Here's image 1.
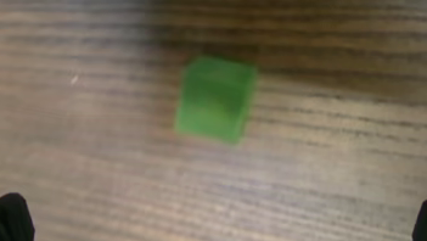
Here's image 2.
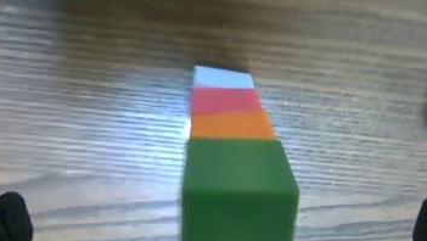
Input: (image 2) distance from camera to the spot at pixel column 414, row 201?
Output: 209 millimeters or so.
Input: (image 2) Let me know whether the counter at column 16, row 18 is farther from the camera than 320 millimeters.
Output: Nope.
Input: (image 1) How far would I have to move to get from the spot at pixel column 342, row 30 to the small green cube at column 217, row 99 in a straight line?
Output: Around 58 millimeters, point to point.
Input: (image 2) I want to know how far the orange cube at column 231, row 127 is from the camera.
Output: 120 millimeters.
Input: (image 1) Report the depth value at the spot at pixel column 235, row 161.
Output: Roughly 188 millimeters from the viewpoint.
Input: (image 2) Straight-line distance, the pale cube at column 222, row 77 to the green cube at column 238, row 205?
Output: The distance is about 94 millimeters.
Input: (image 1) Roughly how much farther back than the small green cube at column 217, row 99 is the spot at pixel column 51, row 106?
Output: The spot at pixel column 51, row 106 sits 48 millimeters further back.
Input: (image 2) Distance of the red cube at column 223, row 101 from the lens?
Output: Somewhere near 143 millimeters.
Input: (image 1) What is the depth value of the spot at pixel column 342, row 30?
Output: Around 157 millimeters.
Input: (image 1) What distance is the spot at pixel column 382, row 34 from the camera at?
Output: About 154 millimeters from the camera.
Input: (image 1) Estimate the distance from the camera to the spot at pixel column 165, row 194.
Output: That's 202 millimeters.
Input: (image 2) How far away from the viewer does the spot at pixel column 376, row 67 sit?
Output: Depth: 183 millimeters.
